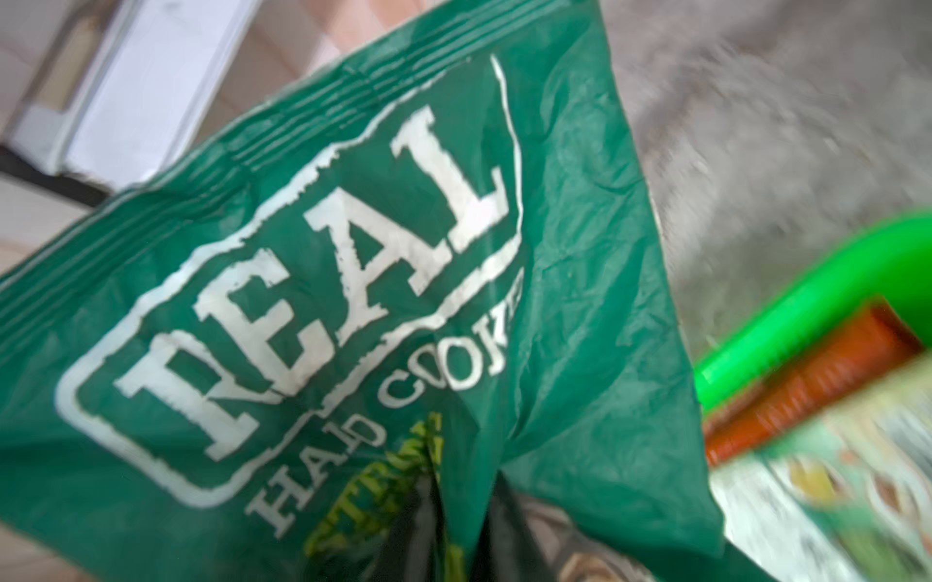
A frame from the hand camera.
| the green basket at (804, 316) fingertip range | 200 mm. |
